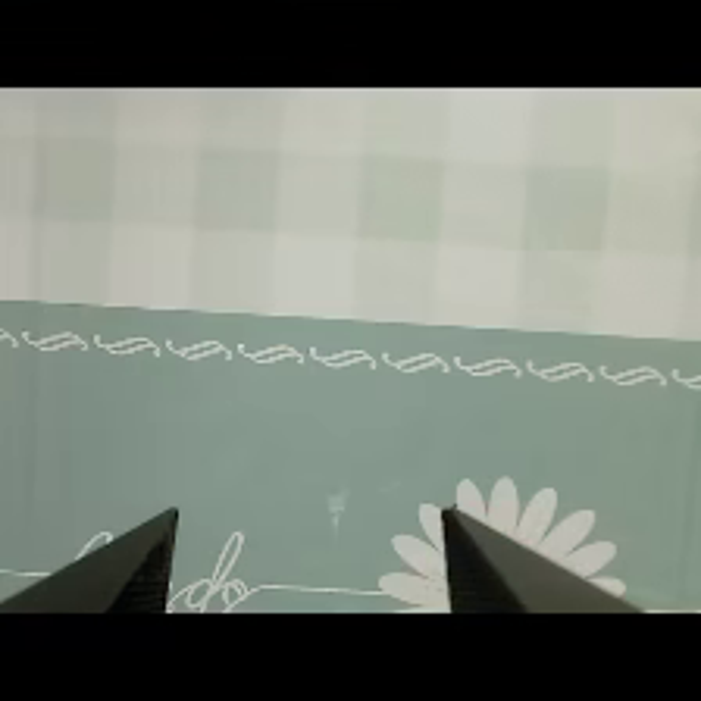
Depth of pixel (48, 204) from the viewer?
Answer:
35.2 cm
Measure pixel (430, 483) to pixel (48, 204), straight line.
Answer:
23.2 cm
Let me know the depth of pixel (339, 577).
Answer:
35.4 cm
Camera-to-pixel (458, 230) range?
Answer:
34.9 cm
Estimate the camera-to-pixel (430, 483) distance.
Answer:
35.2 cm
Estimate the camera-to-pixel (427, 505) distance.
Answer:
35.2 cm
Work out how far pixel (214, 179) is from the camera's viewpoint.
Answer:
35.0 cm
